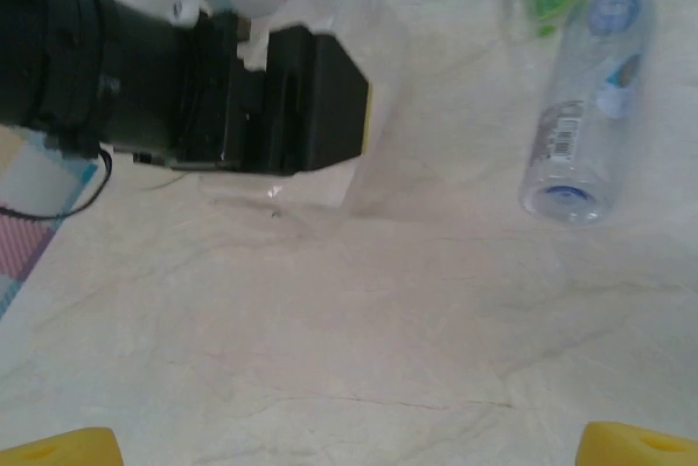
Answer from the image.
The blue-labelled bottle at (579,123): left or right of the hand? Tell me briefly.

With respect to the fingers, the blue-labelled bottle at (579,123) is located on the right.

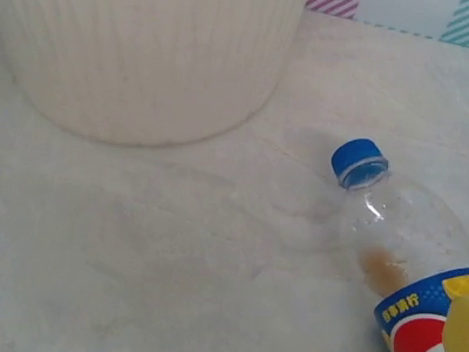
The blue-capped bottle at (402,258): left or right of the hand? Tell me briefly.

With respect to the fingers, the blue-capped bottle at (402,258) is located on the right.

